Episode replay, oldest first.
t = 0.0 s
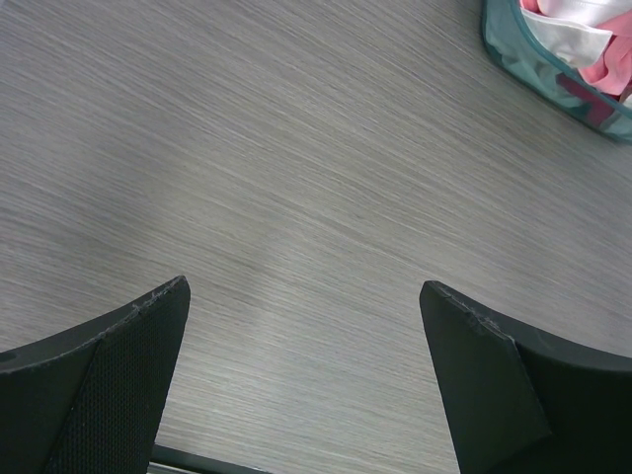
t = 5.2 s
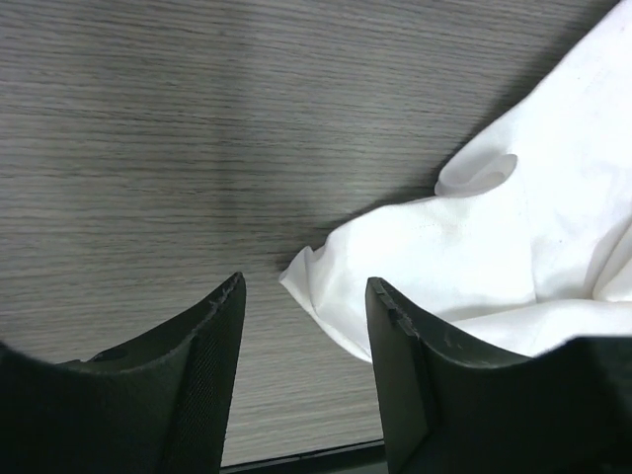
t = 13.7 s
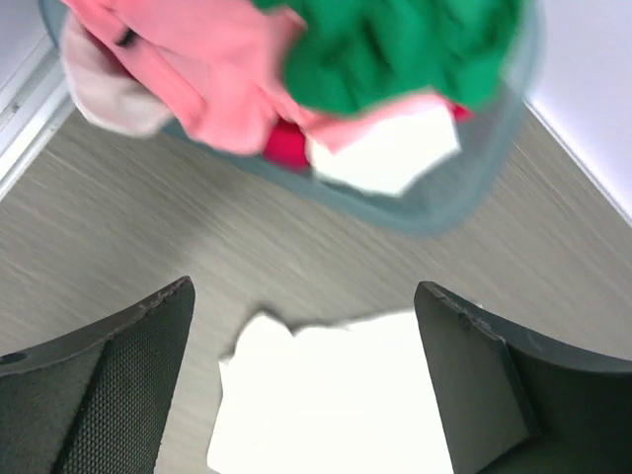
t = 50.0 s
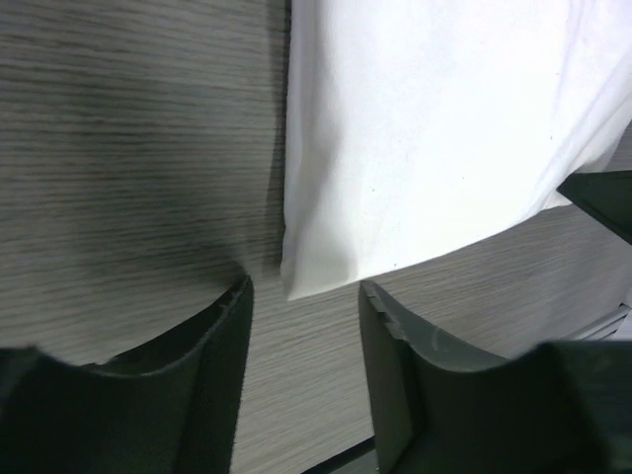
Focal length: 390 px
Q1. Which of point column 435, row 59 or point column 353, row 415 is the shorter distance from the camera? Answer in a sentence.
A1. Between point column 353, row 415 and point column 435, row 59, the nearer to the camera turns out to be point column 435, row 59.

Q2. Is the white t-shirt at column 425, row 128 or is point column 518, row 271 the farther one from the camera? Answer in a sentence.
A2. Comparing point column 518, row 271 and the white t-shirt at column 425, row 128, the more distant object is point column 518, row 271.

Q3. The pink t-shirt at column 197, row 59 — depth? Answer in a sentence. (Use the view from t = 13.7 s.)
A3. The range from the camera to the pink t-shirt at column 197, row 59 is 23.7 cm.

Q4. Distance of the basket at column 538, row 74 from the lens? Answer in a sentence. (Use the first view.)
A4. Along the camera's viewing axis, the basket at column 538, row 74 is 43.4 cm out.

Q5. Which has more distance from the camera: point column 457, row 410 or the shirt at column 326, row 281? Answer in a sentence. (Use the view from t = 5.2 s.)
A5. For the shirt at column 326, row 281 versus point column 457, row 410, the deeper object is the shirt at column 326, row 281.

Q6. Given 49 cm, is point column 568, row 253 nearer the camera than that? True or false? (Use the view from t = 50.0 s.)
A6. True

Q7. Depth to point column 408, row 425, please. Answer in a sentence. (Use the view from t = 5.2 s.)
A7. Along the camera's viewing axis, point column 408, row 425 is 9.4 cm out.

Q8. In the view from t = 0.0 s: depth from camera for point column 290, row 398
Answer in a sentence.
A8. The z-distance from the camera to point column 290, row 398 is 34.7 cm.

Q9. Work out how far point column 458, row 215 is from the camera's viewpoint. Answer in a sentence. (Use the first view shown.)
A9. From where the picture was taken, point column 458, row 215 is about 42.6 cm away.

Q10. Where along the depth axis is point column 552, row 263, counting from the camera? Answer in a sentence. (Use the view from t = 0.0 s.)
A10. Looking through the camera, point column 552, row 263 is about 46.6 cm away.

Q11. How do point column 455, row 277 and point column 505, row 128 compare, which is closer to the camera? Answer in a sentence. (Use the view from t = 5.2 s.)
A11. The nearer to the camera, of point column 455, row 277 and point column 505, row 128, is point column 505, row 128.

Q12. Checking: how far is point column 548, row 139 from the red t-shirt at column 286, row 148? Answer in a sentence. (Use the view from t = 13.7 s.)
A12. Point column 548, row 139 and the red t-shirt at column 286, row 148 are 33.2 cm apart.

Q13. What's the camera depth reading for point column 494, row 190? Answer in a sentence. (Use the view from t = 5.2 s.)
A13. Point column 494, row 190 has a depth from the camera of 16.3 cm.

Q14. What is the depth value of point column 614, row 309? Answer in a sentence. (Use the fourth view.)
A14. Measured from the camera, point column 614, row 309 is 52.9 cm away.

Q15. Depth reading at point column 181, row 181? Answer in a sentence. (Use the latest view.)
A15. The distance between the lens and point column 181, row 181 is 11.8 cm.

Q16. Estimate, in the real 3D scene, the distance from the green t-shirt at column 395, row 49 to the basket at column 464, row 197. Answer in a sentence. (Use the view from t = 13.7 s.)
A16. The vector from the green t-shirt at column 395, row 49 to the basket at column 464, row 197 has a length of 26.1 cm.

